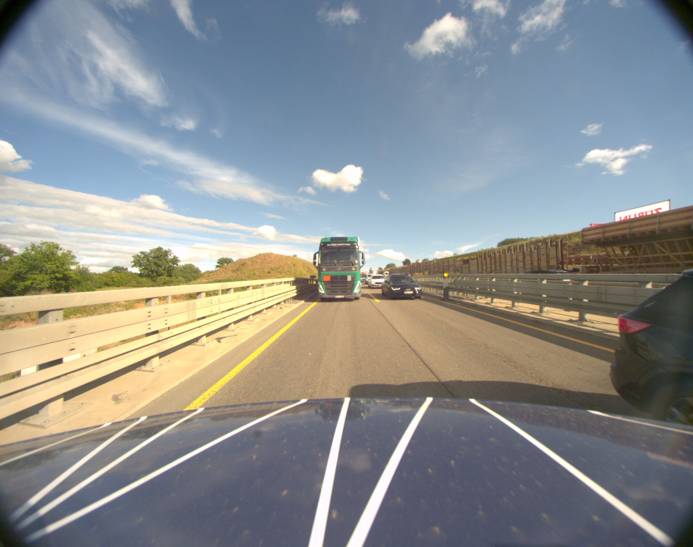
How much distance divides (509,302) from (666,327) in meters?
8.10

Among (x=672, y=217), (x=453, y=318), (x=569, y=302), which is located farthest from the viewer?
(x=672, y=217)

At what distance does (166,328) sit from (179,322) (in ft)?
0.97

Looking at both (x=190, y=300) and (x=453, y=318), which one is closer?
(x=190, y=300)

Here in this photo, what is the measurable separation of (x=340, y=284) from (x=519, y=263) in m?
29.5

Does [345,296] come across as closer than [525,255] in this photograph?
Yes

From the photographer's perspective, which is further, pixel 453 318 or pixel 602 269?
pixel 602 269

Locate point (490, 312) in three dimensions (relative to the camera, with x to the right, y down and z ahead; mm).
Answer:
(5559, 1409, 9488)

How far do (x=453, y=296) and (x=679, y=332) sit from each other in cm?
1316

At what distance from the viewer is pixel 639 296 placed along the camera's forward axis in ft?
7.38

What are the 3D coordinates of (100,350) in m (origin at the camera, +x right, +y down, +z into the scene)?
(-2.98, 0.90, 2.94)

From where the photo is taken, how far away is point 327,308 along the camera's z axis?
11.7 meters

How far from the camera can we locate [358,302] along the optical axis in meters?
13.7

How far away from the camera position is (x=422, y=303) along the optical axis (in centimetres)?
1271

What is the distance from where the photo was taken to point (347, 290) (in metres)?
13.2

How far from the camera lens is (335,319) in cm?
905

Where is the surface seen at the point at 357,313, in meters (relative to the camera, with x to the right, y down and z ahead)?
(0.39, 1.55, 10.11)

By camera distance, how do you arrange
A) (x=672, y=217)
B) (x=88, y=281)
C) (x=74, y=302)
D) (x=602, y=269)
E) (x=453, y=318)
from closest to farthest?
1. (x=453, y=318)
2. (x=672, y=217)
3. (x=602, y=269)
4. (x=74, y=302)
5. (x=88, y=281)

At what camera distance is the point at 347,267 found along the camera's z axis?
1326 cm

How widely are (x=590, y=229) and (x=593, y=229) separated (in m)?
0.23

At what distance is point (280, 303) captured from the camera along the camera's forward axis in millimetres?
10689

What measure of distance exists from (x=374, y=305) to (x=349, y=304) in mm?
1502

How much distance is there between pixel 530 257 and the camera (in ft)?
97.5
